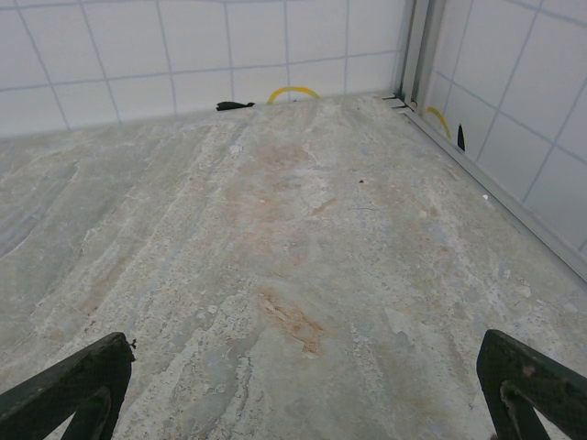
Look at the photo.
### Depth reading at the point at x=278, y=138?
15 inches

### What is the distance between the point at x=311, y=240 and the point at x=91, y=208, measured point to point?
7 inches

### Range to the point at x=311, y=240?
10 inches

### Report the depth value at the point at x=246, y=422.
7 inches

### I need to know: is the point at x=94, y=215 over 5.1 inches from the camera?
yes

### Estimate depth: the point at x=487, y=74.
15 inches

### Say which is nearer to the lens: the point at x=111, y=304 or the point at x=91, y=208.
the point at x=111, y=304

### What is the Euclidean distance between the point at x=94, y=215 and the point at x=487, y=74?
16 inches

